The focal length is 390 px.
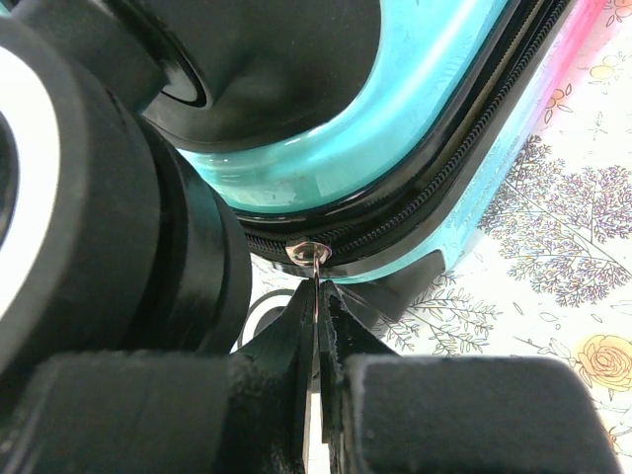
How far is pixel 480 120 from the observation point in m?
0.155

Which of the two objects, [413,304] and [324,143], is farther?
[413,304]

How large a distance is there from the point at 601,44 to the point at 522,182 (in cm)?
11.3

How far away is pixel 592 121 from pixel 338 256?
0.201 m

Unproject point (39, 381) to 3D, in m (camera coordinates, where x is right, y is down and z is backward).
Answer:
(-0.025, 0.012, -0.034)

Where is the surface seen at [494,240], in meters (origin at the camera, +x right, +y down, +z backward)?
(0.106, -0.001, -0.234)

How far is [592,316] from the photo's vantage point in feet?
0.659

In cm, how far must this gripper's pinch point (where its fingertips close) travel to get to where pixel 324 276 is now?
1.0

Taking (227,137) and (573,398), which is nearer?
(573,398)

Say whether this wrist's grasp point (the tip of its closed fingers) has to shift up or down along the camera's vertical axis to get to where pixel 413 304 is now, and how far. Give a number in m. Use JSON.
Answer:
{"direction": "down", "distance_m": 0.020}

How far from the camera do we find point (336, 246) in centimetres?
15.3

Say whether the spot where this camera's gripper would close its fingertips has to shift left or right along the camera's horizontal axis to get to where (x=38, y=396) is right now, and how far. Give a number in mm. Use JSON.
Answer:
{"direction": "left", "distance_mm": 23}

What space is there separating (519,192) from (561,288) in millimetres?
64

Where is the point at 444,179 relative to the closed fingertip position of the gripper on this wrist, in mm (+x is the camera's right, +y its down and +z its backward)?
(51, -43, -5)

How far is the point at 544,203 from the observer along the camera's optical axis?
9.09 inches

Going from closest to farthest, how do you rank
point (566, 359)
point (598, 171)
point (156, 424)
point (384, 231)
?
point (156, 424) < point (384, 231) < point (566, 359) < point (598, 171)

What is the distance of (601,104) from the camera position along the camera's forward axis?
240 mm

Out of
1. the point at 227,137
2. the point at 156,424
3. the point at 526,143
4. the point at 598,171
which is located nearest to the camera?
the point at 156,424

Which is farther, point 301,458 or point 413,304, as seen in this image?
point 413,304

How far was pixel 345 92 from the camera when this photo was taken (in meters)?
0.124

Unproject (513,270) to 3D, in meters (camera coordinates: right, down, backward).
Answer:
(0.113, 0.017, -0.224)

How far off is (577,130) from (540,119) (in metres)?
0.023

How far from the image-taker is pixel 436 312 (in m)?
0.231

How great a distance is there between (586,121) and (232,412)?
0.286 m

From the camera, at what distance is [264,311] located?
10.54 inches

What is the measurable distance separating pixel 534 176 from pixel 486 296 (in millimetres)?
83

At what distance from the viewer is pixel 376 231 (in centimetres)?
15.3
